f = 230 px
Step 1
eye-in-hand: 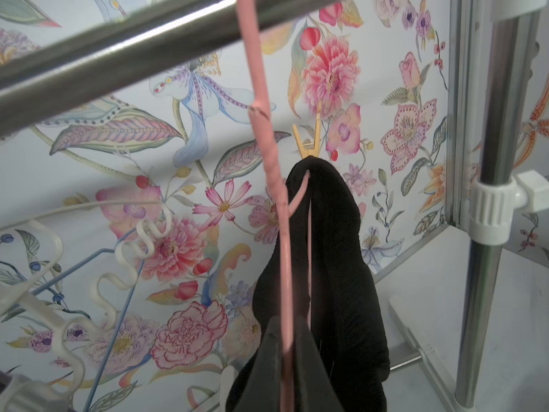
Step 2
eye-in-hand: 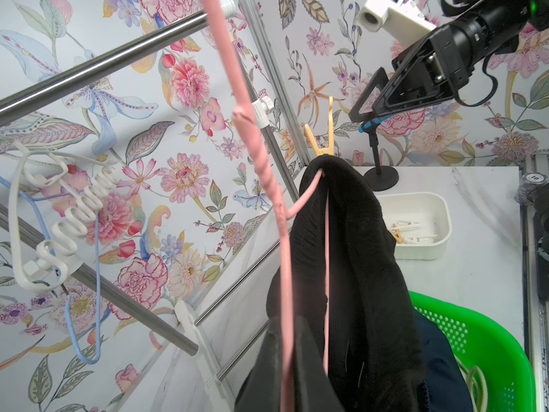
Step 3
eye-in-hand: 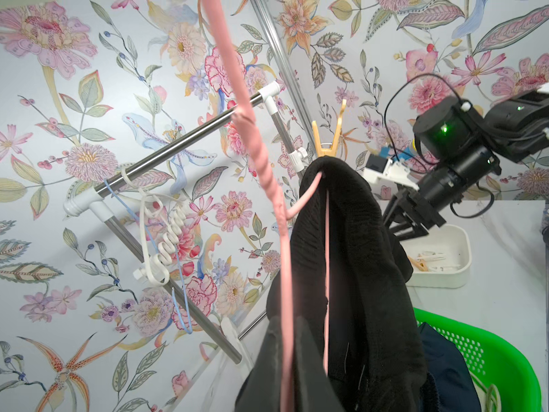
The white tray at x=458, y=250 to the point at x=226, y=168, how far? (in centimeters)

about 74 cm

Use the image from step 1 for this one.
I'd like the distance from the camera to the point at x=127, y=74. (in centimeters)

about 10 cm

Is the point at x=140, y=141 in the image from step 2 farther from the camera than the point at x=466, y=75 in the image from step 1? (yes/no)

yes

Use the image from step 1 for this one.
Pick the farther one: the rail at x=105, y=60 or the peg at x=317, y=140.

the peg

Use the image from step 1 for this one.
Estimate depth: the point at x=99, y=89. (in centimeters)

about 11 cm

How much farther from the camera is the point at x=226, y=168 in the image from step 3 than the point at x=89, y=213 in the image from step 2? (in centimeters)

46 cm

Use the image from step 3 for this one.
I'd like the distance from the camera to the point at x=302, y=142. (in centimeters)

about 104 cm

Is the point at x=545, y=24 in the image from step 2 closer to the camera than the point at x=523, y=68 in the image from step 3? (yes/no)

yes

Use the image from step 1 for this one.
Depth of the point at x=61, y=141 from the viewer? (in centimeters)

about 31 cm

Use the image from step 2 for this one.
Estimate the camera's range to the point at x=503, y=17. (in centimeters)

about 23 cm

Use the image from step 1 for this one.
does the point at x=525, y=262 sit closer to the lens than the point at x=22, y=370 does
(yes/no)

no

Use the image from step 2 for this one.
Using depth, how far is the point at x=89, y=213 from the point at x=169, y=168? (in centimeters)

about 33 cm

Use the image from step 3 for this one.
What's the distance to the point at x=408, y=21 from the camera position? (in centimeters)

about 61 cm

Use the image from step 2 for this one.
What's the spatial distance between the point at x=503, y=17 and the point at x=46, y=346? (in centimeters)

about 91 cm

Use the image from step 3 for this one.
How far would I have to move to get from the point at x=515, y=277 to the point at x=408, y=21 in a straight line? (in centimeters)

about 67 cm

